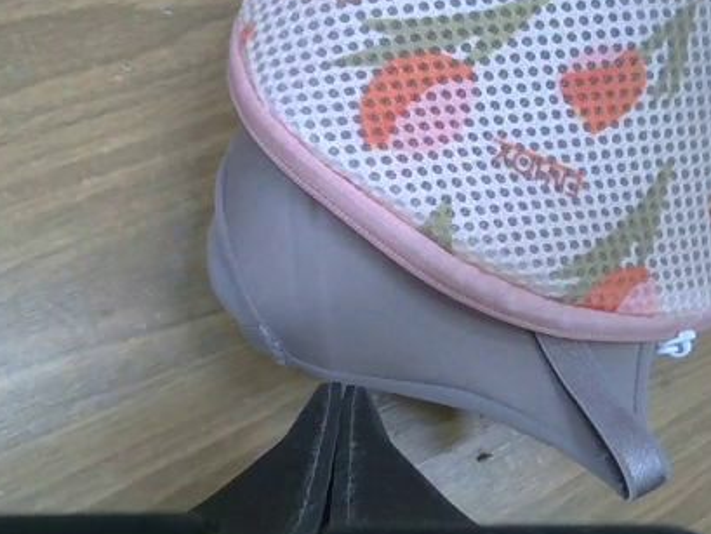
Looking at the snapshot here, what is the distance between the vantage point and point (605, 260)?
0.158m

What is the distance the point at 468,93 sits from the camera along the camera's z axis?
0.154 meters

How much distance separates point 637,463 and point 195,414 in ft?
0.371

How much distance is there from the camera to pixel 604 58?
15.9 cm

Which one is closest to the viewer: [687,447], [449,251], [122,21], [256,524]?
[256,524]

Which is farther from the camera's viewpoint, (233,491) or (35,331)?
(35,331)

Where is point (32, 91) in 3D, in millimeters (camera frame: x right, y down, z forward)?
(-87, -47, 188)

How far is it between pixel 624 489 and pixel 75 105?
17.3 cm

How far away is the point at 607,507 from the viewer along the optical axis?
214 mm

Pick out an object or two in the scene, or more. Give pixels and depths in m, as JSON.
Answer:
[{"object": "bra", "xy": [334, 284], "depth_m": 0.157}]

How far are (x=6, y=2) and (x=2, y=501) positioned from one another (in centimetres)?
13.2

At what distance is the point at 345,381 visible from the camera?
0.157 metres

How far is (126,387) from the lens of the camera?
0.181m

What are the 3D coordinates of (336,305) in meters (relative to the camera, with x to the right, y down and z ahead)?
(-0.004, 0.009, 0.157)

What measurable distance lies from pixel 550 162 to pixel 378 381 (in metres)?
0.064

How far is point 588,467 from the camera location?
0.520 ft

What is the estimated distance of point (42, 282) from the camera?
0.590 feet

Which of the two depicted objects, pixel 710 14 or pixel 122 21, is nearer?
pixel 710 14
